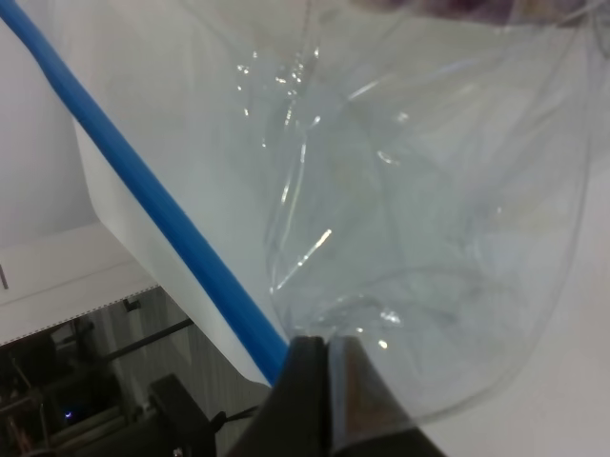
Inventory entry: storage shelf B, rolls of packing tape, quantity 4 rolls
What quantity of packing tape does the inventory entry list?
4 rolls
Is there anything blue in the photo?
Yes, there is.
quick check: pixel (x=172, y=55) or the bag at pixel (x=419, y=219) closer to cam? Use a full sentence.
Between the bag at pixel (x=419, y=219) and pixel (x=172, y=55), the nearer to the camera turns out to be the bag at pixel (x=419, y=219).
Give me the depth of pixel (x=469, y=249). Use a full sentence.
In camera coordinates, pixel (x=469, y=249) has a depth of 8.1 inches.
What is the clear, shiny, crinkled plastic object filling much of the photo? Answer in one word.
Bag
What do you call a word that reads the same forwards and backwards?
A palindrome
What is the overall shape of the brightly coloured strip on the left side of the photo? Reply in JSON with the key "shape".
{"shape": "long, narrow and straight"}
